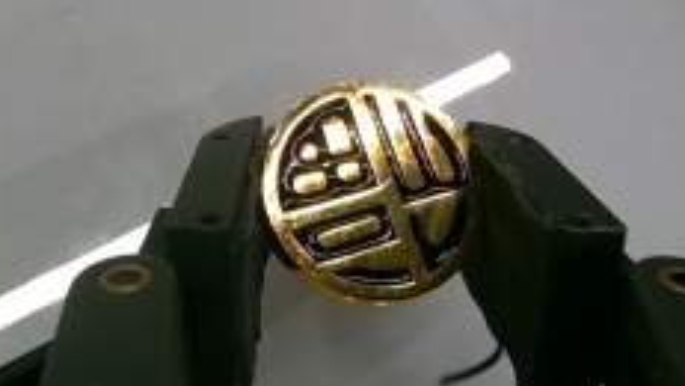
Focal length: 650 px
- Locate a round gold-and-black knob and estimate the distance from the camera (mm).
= (366, 191), 89 millimeters
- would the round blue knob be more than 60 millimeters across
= No round blue knob visible
